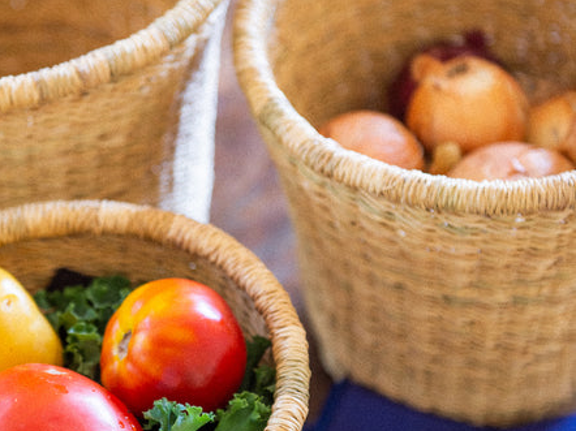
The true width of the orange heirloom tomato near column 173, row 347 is 2.5 inches.
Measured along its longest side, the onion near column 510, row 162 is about 2.4 inches.
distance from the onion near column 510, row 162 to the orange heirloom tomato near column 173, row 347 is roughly 8.7 inches
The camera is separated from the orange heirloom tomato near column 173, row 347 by 24.5 inches.
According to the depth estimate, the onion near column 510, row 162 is 28.7 inches from the camera.
